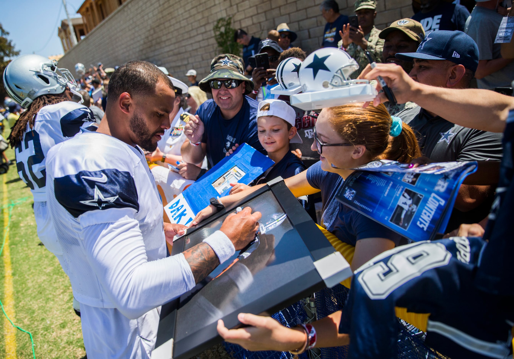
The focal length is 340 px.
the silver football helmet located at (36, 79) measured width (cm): 22
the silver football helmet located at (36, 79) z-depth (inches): 57
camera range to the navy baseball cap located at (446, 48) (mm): 1078
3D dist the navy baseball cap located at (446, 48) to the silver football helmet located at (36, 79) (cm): 159
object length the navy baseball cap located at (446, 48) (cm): 26
